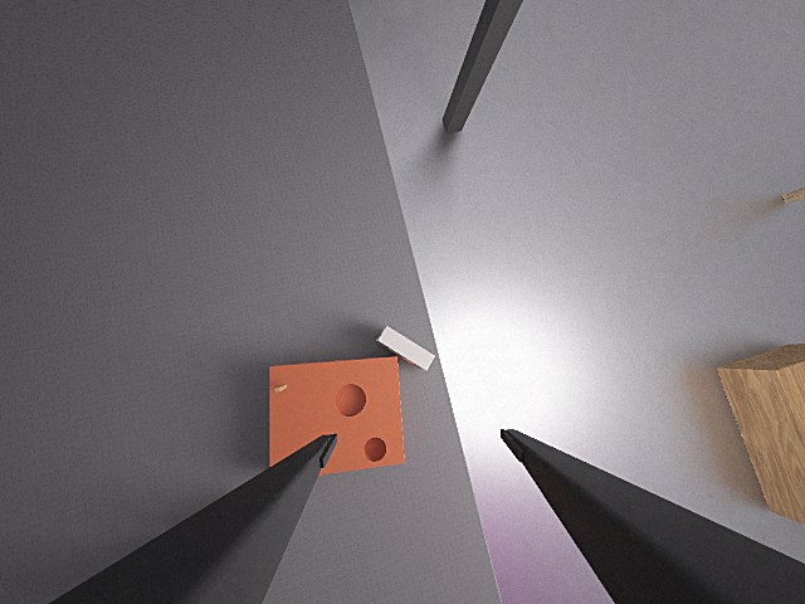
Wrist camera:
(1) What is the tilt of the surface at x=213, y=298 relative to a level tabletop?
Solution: 0 degrees.
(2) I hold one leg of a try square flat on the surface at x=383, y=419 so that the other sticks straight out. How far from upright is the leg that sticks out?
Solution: 0 degrees.
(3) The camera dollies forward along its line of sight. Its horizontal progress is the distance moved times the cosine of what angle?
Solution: 77 degrees.
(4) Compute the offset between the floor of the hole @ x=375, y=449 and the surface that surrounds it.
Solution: 0.017 m.
